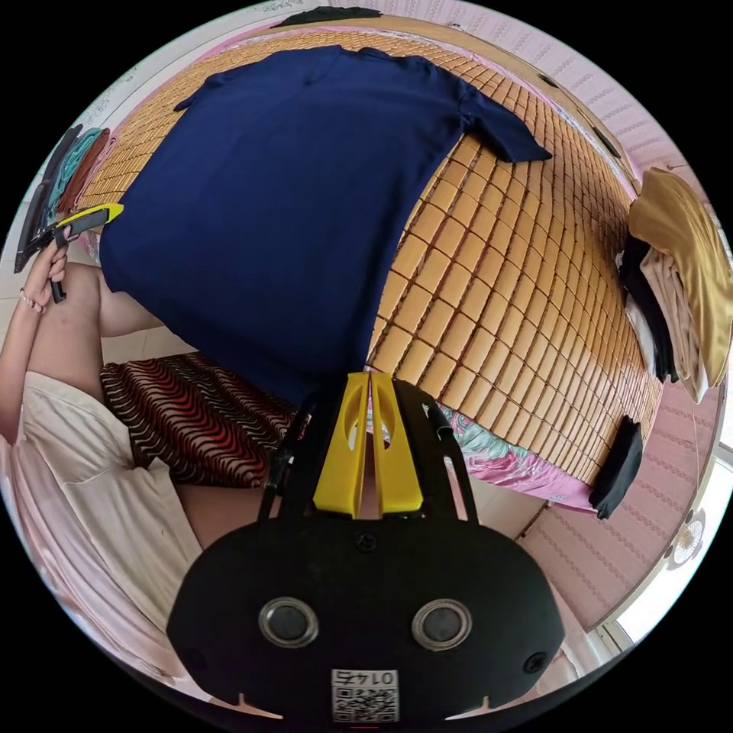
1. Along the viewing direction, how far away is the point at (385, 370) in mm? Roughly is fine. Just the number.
157
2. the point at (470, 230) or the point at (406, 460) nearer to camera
point at (406, 460)
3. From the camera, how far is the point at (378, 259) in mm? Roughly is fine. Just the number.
140
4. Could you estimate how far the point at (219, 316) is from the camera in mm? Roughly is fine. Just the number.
144
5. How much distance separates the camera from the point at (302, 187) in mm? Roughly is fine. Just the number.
125
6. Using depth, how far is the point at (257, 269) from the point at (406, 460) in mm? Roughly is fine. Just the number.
160
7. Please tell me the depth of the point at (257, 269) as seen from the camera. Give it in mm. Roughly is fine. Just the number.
138
